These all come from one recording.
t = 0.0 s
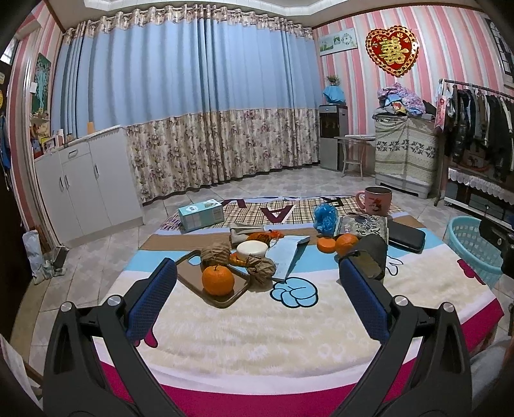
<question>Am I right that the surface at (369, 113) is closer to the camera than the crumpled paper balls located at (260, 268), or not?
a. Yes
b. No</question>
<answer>b</answer>
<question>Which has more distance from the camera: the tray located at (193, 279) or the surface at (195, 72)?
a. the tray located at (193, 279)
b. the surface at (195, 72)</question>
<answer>b</answer>
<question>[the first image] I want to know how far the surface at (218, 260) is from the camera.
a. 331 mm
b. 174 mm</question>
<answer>a</answer>
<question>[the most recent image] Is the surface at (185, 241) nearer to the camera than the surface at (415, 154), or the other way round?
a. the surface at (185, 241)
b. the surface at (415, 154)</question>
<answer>a</answer>
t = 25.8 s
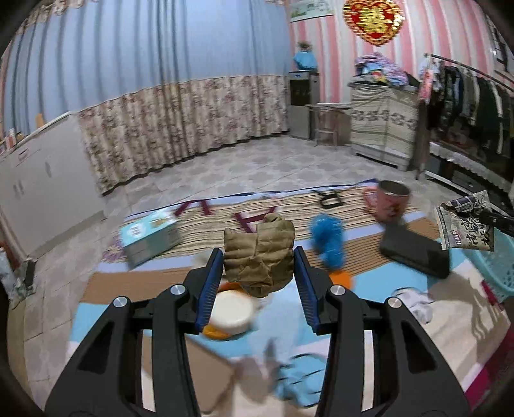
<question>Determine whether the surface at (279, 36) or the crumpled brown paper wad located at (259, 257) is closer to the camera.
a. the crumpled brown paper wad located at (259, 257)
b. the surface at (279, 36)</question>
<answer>a</answer>
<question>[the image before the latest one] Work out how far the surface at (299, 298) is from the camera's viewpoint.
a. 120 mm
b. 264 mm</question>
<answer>b</answer>
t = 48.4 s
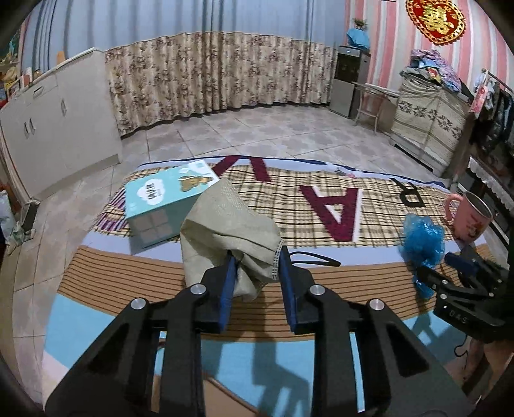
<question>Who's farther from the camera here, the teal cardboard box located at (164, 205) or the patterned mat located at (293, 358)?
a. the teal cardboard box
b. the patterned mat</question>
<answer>a</answer>
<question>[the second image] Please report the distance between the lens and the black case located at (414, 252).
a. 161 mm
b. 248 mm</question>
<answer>b</answer>
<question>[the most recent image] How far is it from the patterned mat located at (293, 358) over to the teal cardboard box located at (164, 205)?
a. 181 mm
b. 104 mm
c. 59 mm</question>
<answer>a</answer>
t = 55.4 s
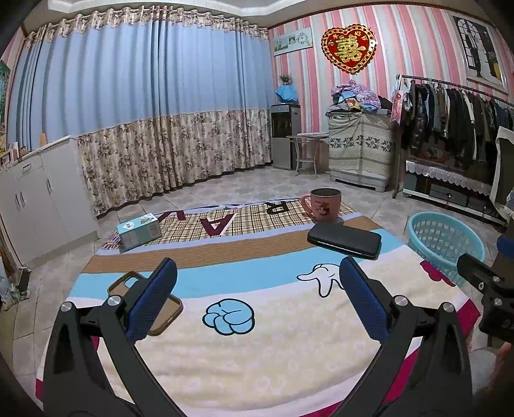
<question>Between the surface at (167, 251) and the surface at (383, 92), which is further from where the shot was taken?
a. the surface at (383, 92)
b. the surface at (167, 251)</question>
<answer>a</answer>
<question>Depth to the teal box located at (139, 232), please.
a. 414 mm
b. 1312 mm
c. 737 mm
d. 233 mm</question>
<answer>a</answer>
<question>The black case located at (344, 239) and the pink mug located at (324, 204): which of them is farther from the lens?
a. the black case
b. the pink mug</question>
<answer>b</answer>
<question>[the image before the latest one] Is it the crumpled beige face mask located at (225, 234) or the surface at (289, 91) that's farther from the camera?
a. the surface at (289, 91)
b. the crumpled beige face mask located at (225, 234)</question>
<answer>a</answer>
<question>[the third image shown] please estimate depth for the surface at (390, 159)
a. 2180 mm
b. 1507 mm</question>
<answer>b</answer>
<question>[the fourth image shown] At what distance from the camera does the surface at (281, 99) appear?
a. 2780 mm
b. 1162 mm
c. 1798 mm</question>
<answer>a</answer>
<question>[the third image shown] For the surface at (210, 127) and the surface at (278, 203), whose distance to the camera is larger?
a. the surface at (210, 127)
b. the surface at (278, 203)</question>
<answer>a</answer>
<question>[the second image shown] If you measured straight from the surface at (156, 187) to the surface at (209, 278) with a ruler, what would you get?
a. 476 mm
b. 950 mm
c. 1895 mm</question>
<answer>c</answer>
